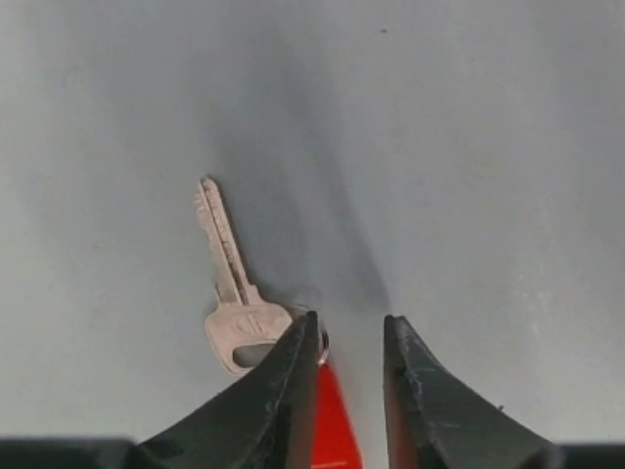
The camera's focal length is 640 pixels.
Input: The red-headed key at 332,433 — depth (mm)?
Output: 167 mm
Input: How much further from the camera does the silvery key at 228,287 appear to be than point 596,191 (mm)?
Output: 25 mm
Input: What depth would a depth sensor at the camera report for point 13,214 (mm)?
Output: 168 mm
Input: From the camera, how far is point 303,78 (mm)?
Output: 143 mm
Input: Is it the case that point 586,122 lies farther from the camera than point 26,328? Answer yes or no.
Output: no
